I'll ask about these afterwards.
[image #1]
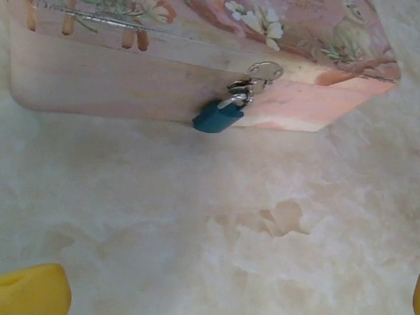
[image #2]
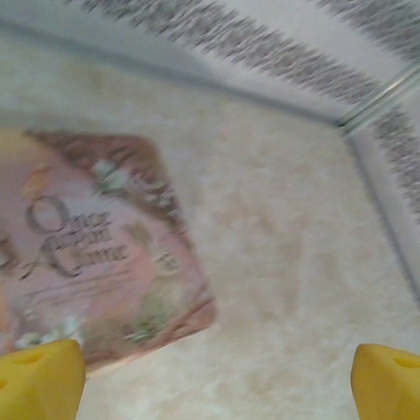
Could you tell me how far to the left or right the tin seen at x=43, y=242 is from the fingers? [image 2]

4.5 inches to the left

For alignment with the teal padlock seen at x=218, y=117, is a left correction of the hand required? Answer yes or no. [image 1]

yes

